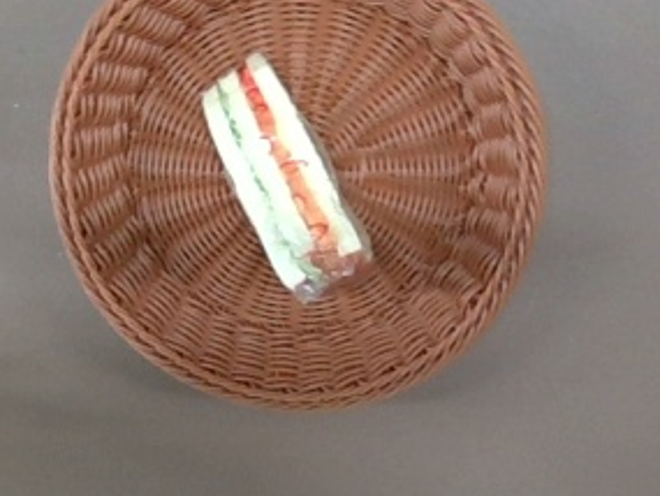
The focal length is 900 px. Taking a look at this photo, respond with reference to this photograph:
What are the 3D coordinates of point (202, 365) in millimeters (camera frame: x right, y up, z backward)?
(-81, -75, -571)

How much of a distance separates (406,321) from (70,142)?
0.235 meters

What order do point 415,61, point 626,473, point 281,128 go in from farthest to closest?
1. point 626,473
2. point 415,61
3. point 281,128

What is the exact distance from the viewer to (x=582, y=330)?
23.88 inches

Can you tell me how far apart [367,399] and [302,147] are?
167 millimetres

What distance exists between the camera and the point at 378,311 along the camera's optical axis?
589mm

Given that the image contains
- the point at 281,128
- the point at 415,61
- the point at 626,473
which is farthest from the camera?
the point at 626,473

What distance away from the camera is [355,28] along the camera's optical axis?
0.555 m

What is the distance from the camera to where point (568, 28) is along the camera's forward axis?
0.563 meters

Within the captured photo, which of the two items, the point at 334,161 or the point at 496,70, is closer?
the point at 496,70

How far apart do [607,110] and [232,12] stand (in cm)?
24.3

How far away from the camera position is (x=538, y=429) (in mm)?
624

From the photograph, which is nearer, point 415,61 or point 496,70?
point 496,70

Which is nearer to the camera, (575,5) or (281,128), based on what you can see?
(281,128)

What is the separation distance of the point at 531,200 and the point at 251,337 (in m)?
0.201

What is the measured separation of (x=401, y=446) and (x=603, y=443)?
0.142m

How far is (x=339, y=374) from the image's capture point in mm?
574

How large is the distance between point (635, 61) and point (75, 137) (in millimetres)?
348

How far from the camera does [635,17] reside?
56.0 centimetres

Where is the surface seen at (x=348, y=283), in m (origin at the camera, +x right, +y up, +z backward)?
(0.012, -0.024, -0.591)

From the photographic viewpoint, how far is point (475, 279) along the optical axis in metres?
0.557

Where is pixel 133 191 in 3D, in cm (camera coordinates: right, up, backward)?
(-12.7, 3.6, -58.2)

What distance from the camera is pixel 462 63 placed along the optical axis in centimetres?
54.4
